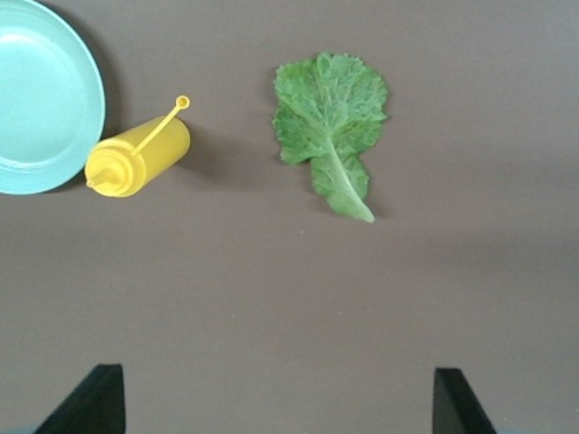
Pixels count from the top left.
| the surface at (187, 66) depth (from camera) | 52.4 cm |
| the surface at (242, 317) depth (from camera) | 60.8 cm |
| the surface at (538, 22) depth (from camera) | 48.3 cm |
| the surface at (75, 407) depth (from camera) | 13.0 cm |
